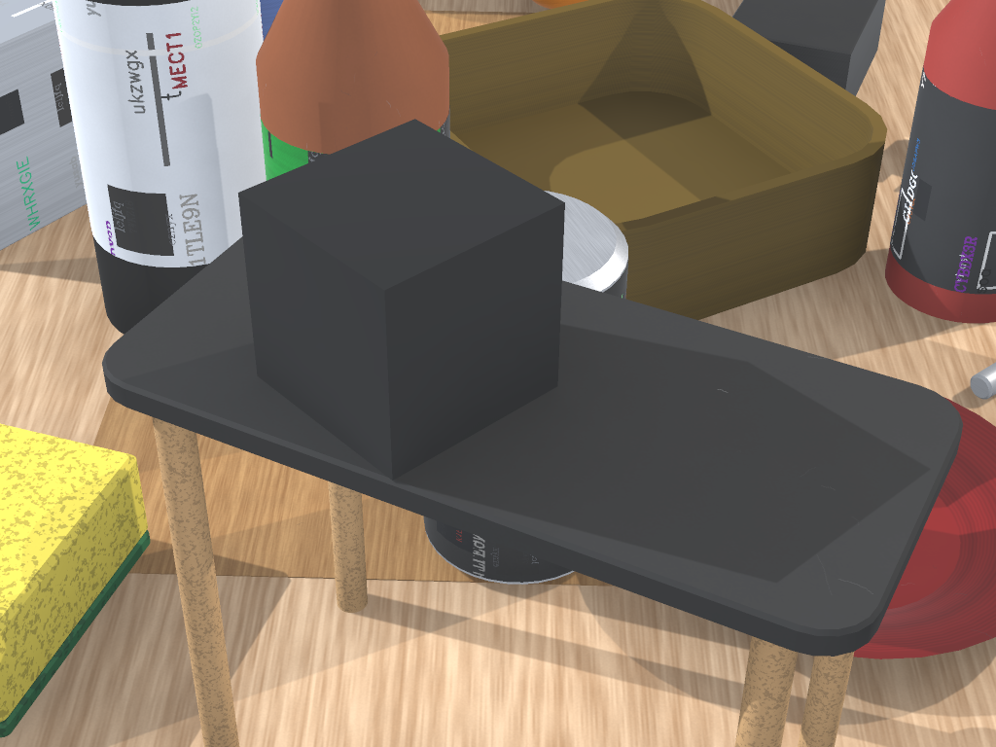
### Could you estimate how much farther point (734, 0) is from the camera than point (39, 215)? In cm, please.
20.7

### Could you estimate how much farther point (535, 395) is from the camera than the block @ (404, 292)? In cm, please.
5.1

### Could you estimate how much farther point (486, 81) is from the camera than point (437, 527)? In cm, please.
23.5

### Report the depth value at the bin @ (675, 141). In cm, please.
78.6

